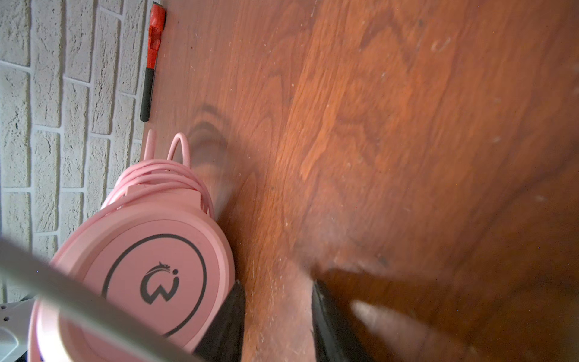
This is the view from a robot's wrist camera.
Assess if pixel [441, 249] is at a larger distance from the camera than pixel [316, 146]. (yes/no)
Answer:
no
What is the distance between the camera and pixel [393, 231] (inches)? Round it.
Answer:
3
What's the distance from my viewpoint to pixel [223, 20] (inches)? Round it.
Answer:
8
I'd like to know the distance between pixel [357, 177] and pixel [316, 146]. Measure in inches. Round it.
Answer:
1
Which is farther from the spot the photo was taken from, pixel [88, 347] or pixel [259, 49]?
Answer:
pixel [259, 49]
